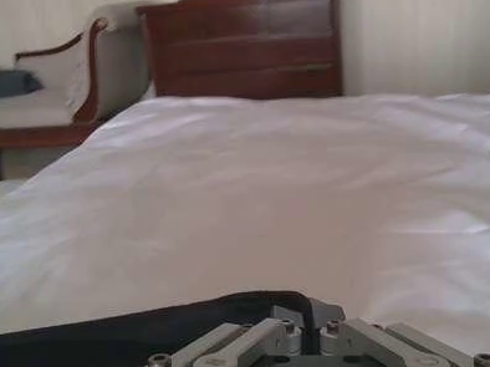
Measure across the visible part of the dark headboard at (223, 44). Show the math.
Physical size ≈ 112.4 cm
Edge pixels: (147, 49), (339, 39)
Size in pixels = √((339 - 147)² + (49 - 39)²) = 192 px
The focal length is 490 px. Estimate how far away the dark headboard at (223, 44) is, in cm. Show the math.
Distance from the camera = focal length × physical size / size in pixels = 490 × 112.4 / 192 = 286.9 cm
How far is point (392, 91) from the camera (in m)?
3.229
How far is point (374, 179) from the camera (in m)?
0.792
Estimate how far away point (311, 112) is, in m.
1.198
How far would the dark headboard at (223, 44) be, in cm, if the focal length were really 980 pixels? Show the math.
Distance from the camera = focal length × physical size / size in pixels = 980 × 112.4 / 192 = 573.7 cm
